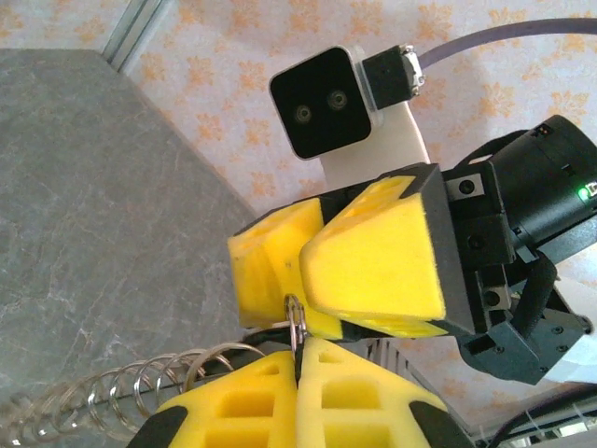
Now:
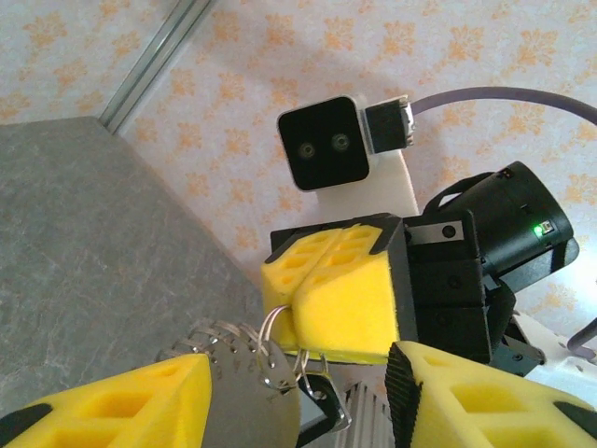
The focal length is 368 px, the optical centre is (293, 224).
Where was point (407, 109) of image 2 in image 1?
moved
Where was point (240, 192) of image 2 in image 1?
[255, 134]
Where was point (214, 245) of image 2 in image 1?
[228, 191]
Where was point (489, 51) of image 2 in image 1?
out of view
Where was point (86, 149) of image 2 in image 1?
[88, 83]
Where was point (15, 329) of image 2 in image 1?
[14, 259]
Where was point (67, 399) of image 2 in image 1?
on the gripper
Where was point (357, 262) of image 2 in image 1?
moved
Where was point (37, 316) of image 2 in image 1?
[38, 248]
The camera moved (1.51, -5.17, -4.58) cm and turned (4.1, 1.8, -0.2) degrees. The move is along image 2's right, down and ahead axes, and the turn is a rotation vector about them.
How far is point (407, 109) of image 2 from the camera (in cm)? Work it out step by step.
In image 1: it moved, so can't triangulate
Depth ≈ 17.2 cm
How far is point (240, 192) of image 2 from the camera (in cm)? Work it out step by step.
In image 1: (255, 134)
Lens distortion: small
Corrected for the turn = (255, 134) rotated by (-4.1, -1.8, 0.2) degrees = (244, 161)
Shift in y = 161 - 192 = -31 px
Pixels from centre = 161 - 224 = -63 px
Depth = (focal length * move down - pixels from centre * move ahead) / shift = (368 * (-5.17) - (-63) * (-4.58)) / (-31) = (-1902.56 - 288.54) / (-31) = -2191.1 / (-31) = 70.7 cm
